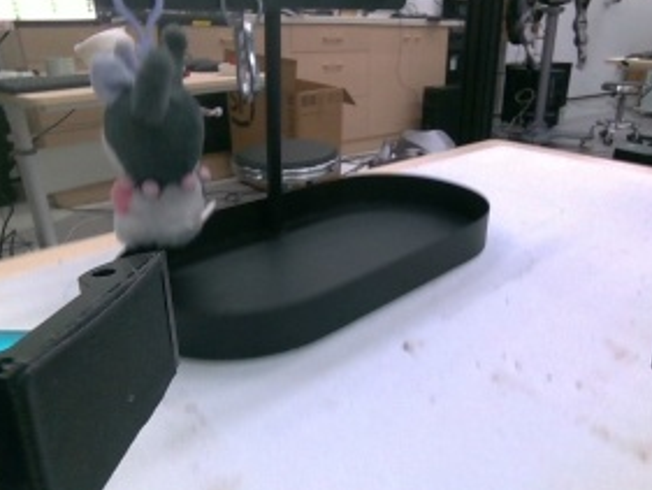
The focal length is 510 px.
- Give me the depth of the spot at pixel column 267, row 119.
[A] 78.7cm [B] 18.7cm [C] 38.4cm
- C
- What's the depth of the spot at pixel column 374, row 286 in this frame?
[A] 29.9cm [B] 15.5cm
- A
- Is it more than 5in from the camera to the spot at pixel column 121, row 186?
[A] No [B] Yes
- B
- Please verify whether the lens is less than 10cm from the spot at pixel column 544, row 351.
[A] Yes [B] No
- B
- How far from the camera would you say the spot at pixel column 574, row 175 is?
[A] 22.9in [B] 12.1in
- A
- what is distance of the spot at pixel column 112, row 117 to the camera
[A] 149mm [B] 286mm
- B
